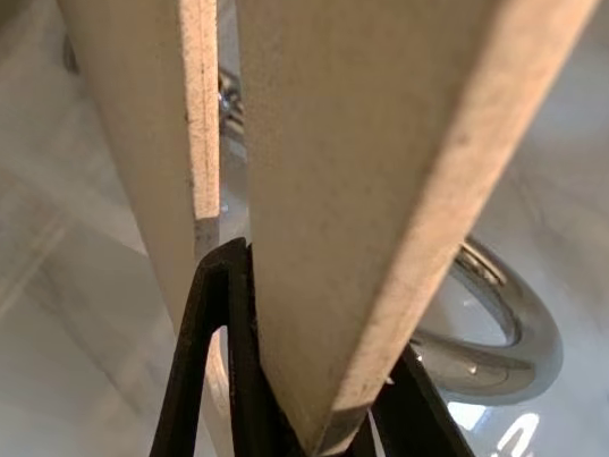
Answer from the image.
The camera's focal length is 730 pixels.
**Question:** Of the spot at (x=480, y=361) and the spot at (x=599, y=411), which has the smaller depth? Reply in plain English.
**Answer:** The spot at (x=480, y=361) sits closer.

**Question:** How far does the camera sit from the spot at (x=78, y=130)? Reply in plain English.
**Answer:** 494 millimeters from the camera.

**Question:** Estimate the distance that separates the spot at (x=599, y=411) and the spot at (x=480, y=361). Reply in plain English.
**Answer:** Roughly 206 millimeters.

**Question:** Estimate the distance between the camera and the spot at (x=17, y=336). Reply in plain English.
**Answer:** About 450 millimeters from the camera.

